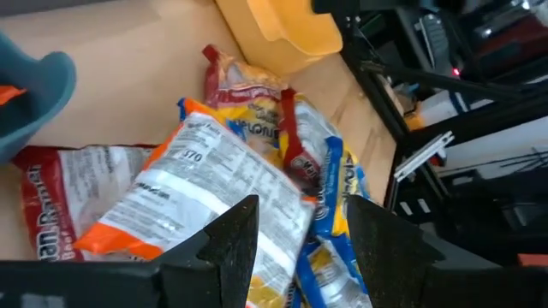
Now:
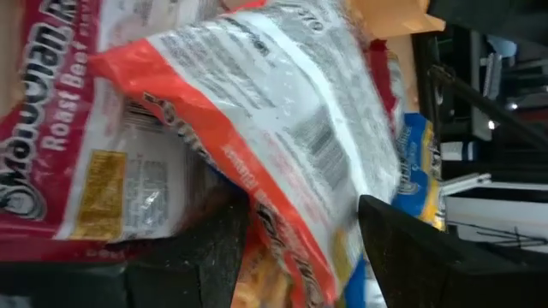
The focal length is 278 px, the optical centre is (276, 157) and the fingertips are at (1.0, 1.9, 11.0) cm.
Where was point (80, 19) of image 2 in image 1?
[60, 219]
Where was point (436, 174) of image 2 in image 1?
[348, 189]
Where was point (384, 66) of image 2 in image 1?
[291, 114]
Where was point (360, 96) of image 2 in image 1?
[246, 183]
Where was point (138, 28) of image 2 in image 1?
[94, 204]
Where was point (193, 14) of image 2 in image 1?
[127, 172]
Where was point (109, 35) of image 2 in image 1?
[79, 219]
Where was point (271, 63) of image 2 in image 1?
[173, 201]
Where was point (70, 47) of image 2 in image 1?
[60, 236]
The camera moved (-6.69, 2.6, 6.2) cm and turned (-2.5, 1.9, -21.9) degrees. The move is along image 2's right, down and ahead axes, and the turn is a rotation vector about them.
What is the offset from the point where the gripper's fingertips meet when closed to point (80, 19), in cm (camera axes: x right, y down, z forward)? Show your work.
Match in image 1: (60, 219)
Lens distortion: small
Without the rotation = (60, 219) rotated by (2.5, -1.9, 21.9) degrees = (40, 120)
Disparity in y = 120 − 19 = 101 px
Pixels from centre = 120 − 157 = -37 px
Depth = (focal length × move down − pixels from centre × move ahead) ÷ disparity = (278 × 2.6 − (-37) × 6.2) ÷ 101 = (722.8 − (-229.4)) ÷ 101 = 952.2 ÷ 101 = 9.4 cm
Right of the camera ≈ -6.8 cm
Down from the camera ≈ -4.8 cm
Offset = (right, down, depth) − fingertips = (-6.8, -4.8, 9.4) − (1.0, 1.9, 11.0) = (-7.8, -6.7, -1.6) cm
Is that point where the fingertips would close? no
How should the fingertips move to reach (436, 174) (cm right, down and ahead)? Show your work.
Match in image 1: (348, 189)
Lens distortion: small
Without the rotation = (348, 189) rotated by (2.5, -1.9, 21.9) degrees = (323, 199)
Disparity in x = 323 − 436 = -113 px
Pixels from centre = 323 − 276 = 47 px
Depth = (focal length × move right − pixels from centre × move ahead) ÷ disparity = (278 × (-6.69) − 47 × 6.2) ÷ (-113) = (-1859.82 − 291.4) ÷ (-113) = -2151.22 ÷ (-113) = 19.0 cm
Right of the camera = (x − centre x) × depth ÷ focal length = (436 − 276) × 19.0 ÷ 278 = 10.9 cm
Down from the camera = (y − centre y) × depth ÷ focal length = (174 − 157) × 19.0 ÷ 278 = 1.2 cm
Offset = (right, down, depth) − fingertips = (10.9, 1.2, 19.0) − (1.0, 1.9, 11.0) = (9.9, -0.7, 8.0) cm
Is that point where the fingertips would close? no
